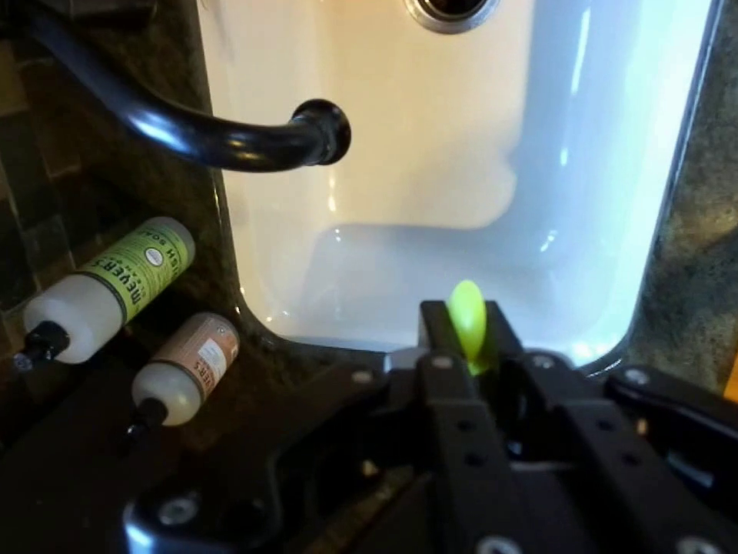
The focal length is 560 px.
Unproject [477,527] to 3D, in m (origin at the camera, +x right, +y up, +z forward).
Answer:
(0.014, -0.032, 0.072)

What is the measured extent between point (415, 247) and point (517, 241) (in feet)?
0.43

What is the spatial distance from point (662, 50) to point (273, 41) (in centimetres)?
41.1

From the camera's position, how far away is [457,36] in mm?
650

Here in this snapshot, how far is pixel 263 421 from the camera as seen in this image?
10.4 cm

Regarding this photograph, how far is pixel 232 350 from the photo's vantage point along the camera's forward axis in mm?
635

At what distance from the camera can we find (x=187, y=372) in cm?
56.5

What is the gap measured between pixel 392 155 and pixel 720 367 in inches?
16.71

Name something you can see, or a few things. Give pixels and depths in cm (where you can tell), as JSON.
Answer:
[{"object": "white sink", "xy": [397, 185], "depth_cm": 73.6}, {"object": "black faucet", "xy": [227, 142]}, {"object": "knife", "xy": [468, 312], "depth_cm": 15.6}]

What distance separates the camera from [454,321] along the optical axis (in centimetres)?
15.5

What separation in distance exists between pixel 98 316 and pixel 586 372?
0.48 meters

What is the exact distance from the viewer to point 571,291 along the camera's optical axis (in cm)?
63.1

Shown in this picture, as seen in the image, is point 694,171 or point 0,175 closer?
point 694,171

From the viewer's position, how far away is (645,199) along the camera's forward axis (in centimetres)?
49.4

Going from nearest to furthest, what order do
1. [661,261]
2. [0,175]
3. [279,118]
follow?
[661,261] < [0,175] < [279,118]

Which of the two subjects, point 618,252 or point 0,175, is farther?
point 0,175

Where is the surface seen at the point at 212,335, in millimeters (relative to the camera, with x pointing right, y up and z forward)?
(-171, -64, 613)

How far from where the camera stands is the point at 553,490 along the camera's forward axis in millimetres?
91
